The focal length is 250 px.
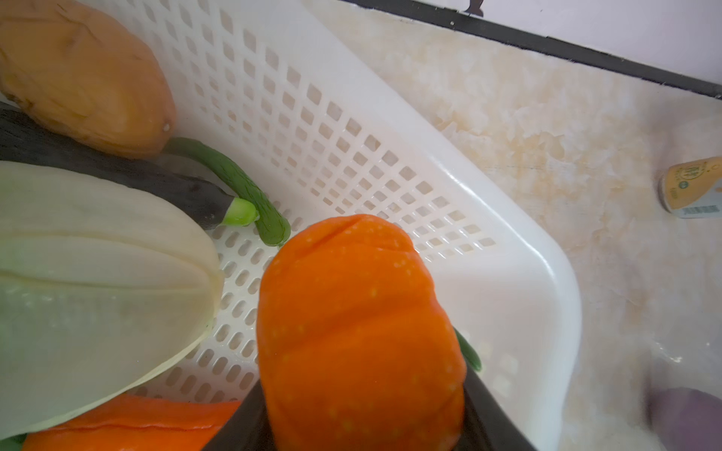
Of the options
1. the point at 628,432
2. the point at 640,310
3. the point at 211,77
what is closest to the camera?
the point at 211,77

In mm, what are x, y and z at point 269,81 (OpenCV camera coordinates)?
(-44, -57, 115)

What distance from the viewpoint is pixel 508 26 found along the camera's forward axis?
0.984 ft

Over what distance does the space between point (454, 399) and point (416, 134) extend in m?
0.087

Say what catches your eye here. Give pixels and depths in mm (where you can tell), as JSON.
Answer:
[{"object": "dark eggplant", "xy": [117, 172], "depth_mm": 123}, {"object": "white basket", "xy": [430, 176], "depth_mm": 113}, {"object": "potato", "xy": [82, 74], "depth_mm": 105}, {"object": "napa cabbage", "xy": [89, 273], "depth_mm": 85}, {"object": "carrot", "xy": [129, 426], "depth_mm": 123}, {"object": "small orange pumpkin", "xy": [352, 312]}]

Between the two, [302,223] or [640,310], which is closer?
[302,223]

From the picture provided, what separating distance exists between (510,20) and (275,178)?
0.324m

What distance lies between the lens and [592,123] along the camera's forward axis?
300 millimetres

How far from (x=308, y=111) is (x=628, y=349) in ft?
1.311

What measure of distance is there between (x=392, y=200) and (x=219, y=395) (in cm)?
15.8

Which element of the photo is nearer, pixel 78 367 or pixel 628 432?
pixel 78 367

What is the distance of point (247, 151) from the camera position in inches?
6.44

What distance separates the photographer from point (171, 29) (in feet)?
0.376

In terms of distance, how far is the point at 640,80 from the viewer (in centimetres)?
34.0

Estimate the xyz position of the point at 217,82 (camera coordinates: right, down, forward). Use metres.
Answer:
(-0.076, -0.064, 0.129)

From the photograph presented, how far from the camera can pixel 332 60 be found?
0.100m

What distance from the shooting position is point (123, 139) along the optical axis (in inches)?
4.54

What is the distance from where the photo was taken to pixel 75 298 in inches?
3.14
